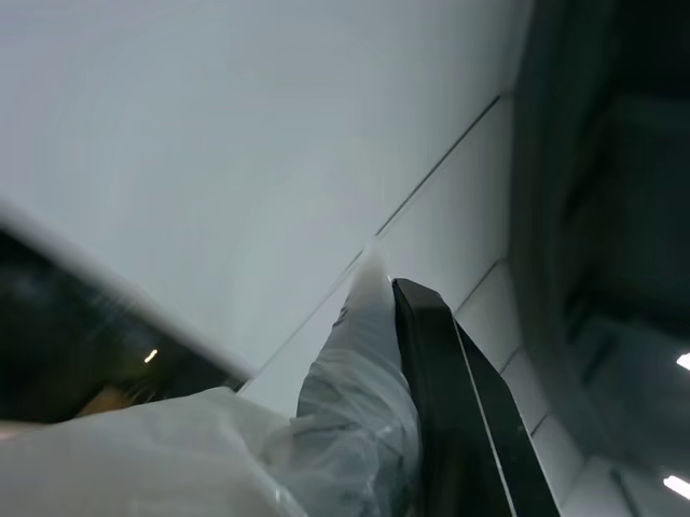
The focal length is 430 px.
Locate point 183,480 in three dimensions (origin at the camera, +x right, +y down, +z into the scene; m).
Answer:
(-0.043, 0.060, 0.115)

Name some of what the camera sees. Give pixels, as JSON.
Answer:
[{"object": "film", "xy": [356, 399]}]

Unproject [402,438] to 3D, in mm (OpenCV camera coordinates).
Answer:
(9, 27, 65)

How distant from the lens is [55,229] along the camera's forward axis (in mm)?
755

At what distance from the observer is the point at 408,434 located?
65 mm

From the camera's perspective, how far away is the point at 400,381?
0.072 metres

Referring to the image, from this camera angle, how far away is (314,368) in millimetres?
81

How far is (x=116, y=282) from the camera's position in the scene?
0.842m

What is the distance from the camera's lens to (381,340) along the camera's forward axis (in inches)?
3.15

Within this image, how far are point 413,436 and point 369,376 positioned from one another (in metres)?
0.013

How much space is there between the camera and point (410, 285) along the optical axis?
0.095m

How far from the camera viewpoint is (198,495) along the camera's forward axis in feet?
0.353
